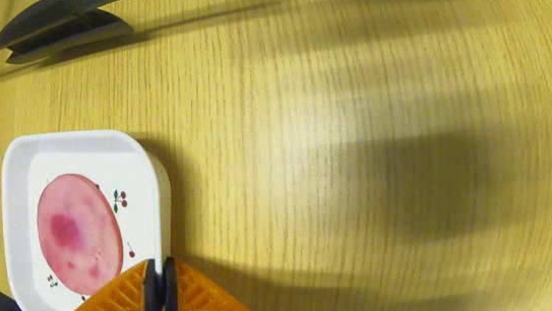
Tell me whether the white square plate at (23, 185) is closer to the camera than the wooden counter at (374, 63). No.
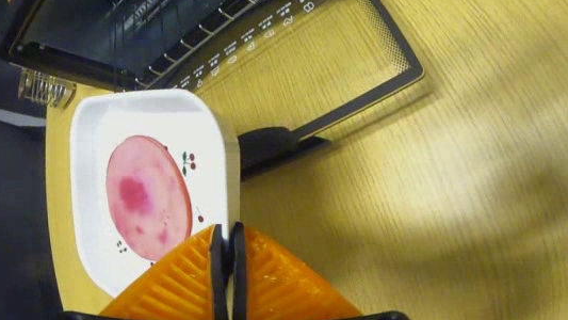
Tell me whether the surface at (309, 48) is closer to the camera than the white plate at (100, 146). No.
